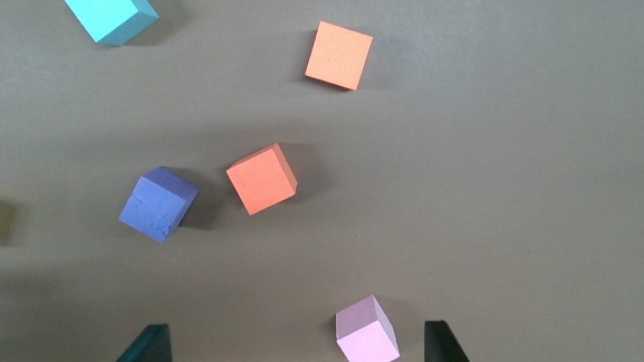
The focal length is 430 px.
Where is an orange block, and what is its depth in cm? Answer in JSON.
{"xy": [340, 48], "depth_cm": 46.3}
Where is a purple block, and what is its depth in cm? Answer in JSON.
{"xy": [162, 197], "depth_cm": 50.0}
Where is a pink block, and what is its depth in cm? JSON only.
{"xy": [363, 327], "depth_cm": 53.3}
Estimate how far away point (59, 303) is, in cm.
59.1
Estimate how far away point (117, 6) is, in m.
0.45
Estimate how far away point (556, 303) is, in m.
0.59
